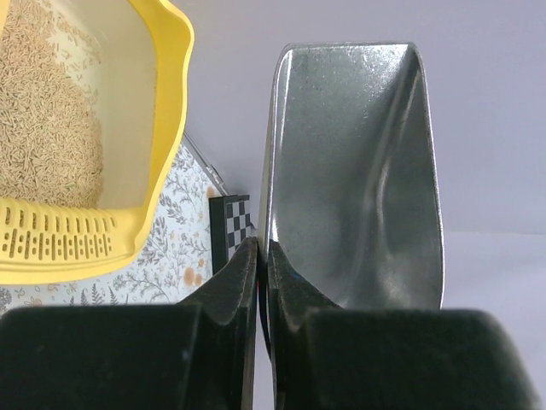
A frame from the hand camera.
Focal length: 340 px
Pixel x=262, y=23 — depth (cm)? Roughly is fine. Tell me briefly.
The range from the camera to pixel x=262, y=23 is 49 cm.
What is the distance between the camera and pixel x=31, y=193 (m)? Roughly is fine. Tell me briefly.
The depth of pixel x=31, y=193 is 0.38 m.
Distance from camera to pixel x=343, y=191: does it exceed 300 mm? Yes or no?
no
